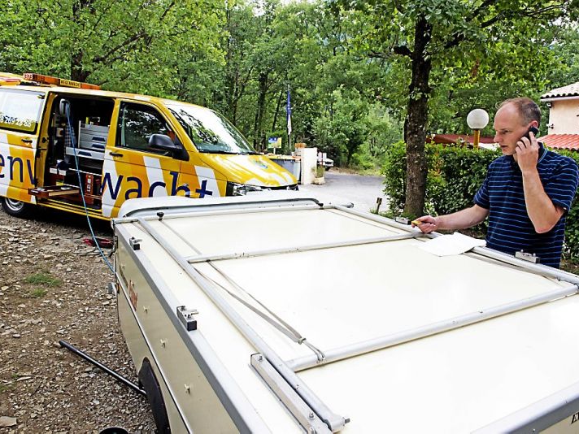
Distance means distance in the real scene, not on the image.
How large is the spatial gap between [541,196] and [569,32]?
1189 inches

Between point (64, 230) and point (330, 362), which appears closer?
point (330, 362)

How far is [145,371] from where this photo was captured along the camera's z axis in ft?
7.52

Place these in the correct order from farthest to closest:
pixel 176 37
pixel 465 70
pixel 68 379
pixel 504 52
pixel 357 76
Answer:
pixel 357 76 → pixel 176 37 → pixel 465 70 → pixel 504 52 → pixel 68 379

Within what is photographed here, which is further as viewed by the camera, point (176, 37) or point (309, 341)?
point (176, 37)

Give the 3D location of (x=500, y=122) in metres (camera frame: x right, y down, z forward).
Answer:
(1.25, -0.56, 2.70)

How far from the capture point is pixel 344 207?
142 inches

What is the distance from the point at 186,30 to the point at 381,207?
8133mm

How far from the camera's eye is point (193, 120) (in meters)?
6.72

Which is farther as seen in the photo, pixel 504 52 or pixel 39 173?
pixel 504 52

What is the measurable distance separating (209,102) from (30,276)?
20230mm

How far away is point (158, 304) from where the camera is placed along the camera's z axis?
1.94 m

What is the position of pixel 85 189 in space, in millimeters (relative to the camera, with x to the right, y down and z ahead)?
(-3282, -439, 7247)

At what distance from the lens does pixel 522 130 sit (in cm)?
265

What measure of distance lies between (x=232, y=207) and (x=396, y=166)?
24.3ft

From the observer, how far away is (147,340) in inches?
88.7

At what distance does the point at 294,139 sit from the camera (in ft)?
92.1

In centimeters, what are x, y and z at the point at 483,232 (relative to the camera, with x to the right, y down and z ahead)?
(343, 27, 809)

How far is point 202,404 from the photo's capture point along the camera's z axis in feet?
4.73

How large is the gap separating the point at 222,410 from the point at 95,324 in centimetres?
351

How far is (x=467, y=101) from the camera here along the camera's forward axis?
898 inches

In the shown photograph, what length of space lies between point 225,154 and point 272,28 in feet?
67.5

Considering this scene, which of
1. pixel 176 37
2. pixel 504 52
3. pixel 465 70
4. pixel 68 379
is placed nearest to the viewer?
pixel 68 379
